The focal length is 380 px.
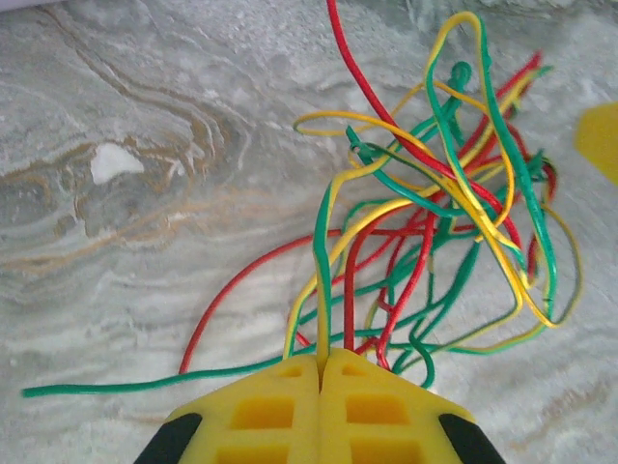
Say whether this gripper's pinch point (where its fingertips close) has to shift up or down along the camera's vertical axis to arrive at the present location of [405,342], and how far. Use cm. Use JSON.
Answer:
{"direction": "down", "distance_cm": 2.0}

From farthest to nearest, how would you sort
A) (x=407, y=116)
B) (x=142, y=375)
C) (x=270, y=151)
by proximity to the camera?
(x=407, y=116) → (x=270, y=151) → (x=142, y=375)

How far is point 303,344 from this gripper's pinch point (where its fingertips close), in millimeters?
87

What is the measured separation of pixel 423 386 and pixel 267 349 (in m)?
0.08

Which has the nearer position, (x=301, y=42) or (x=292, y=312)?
(x=292, y=312)

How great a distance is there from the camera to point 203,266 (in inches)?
6.77

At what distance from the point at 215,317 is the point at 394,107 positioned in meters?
0.15

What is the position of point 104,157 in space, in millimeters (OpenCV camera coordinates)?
(-94, -34, 169)

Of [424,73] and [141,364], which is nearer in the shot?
[141,364]

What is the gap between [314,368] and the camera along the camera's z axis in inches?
3.17

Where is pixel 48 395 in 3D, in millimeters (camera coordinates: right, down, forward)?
(-105, 64, 148)

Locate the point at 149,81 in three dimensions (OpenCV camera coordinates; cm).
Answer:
(-7.9, -7.2, 18.0)

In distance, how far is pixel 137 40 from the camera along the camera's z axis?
0.18 metres

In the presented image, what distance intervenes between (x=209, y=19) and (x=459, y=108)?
5.86 inches

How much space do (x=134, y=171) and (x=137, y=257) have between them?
39mm

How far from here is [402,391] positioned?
2.79 inches

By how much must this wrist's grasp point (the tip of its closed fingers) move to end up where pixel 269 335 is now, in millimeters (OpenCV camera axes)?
(-21, 12, 81)

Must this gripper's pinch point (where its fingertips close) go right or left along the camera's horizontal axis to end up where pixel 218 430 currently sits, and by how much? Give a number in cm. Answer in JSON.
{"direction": "left", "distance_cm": 1.6}

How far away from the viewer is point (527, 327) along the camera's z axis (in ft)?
0.69

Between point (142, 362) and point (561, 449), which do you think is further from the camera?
point (561, 449)

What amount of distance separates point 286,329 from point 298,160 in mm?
83

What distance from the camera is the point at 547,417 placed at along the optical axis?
205 mm

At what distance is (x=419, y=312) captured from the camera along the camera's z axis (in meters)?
0.20

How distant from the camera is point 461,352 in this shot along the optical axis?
198 mm

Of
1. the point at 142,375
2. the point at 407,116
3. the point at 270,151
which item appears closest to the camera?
the point at 142,375

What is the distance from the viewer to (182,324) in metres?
0.17
